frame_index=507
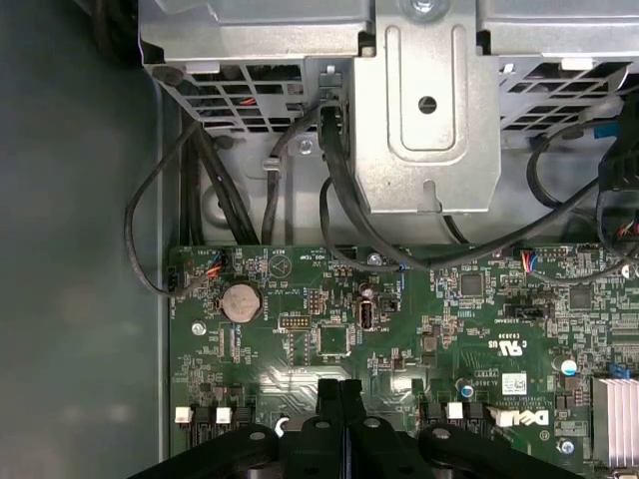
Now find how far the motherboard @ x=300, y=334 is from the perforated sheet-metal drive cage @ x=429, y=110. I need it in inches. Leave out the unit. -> 5.2
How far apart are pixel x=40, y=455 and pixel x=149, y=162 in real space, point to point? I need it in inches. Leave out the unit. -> 5.1
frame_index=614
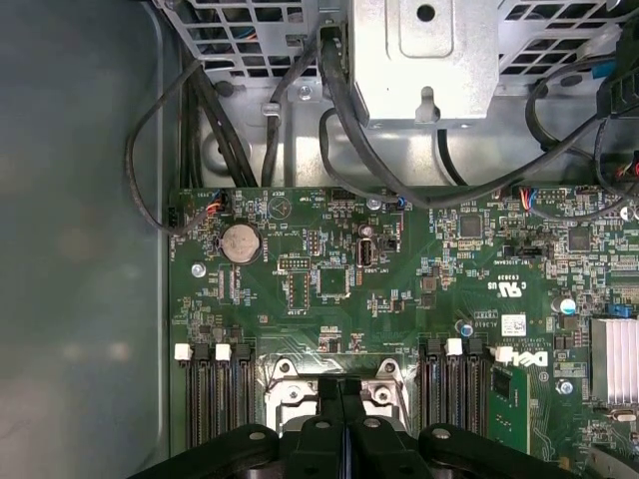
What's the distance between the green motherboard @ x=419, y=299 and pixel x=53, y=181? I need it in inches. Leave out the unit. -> 6.7
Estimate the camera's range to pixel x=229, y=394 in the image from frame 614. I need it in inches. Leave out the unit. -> 8.2
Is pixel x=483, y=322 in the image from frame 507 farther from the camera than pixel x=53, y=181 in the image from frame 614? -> yes
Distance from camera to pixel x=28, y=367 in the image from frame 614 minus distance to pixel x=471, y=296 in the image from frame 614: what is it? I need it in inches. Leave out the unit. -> -3.7
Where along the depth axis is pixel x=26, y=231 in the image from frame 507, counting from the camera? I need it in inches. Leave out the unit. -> 4.5
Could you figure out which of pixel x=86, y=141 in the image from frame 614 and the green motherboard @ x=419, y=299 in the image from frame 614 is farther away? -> green motherboard @ x=419, y=299 in the image from frame 614
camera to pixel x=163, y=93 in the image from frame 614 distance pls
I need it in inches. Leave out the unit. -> 8.2
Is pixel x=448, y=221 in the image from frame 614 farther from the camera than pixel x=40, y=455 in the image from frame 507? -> yes
